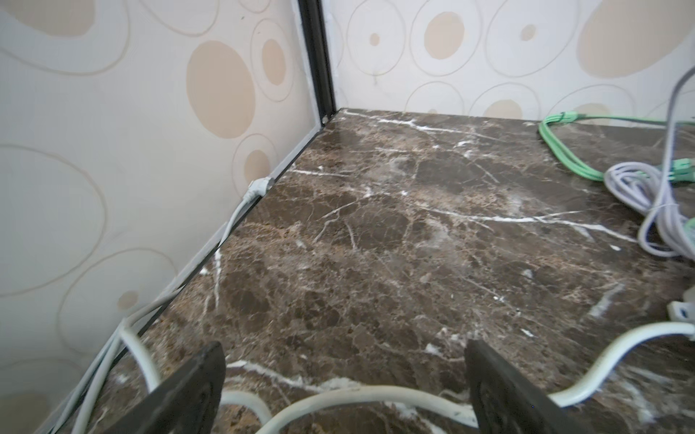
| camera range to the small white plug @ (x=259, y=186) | 0.376 metres. |
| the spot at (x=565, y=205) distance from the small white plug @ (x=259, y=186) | 0.381 metres. |
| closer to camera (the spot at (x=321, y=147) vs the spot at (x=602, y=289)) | The spot at (x=602, y=289). |
